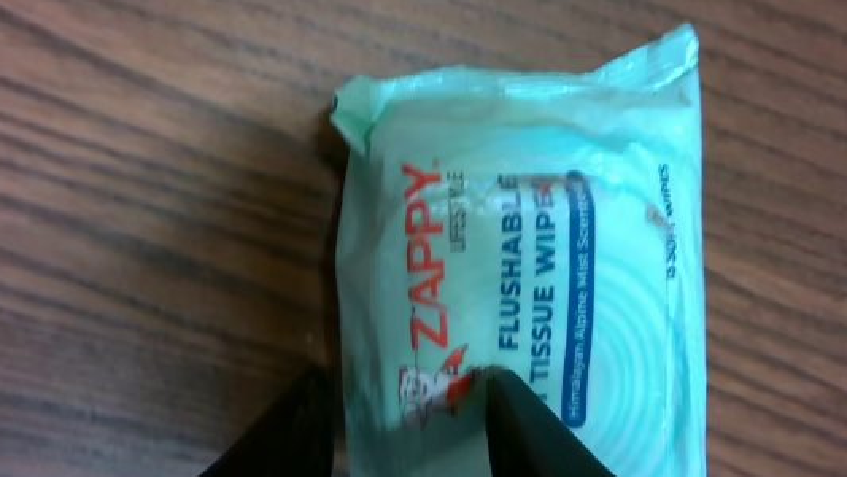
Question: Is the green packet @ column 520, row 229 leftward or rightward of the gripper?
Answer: right

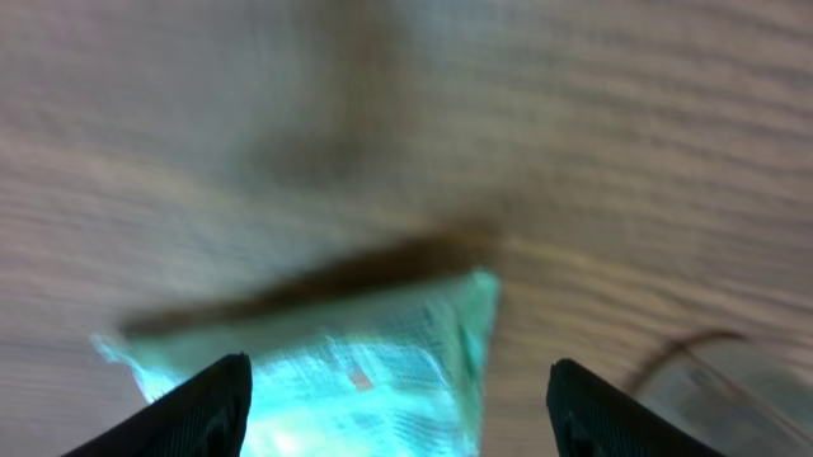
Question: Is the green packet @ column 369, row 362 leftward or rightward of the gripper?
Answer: left

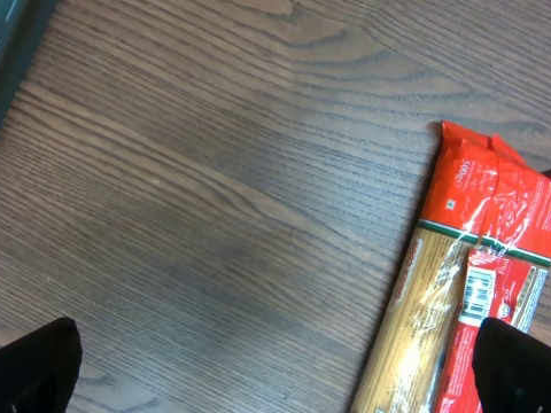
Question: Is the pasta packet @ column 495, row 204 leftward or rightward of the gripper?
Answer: right

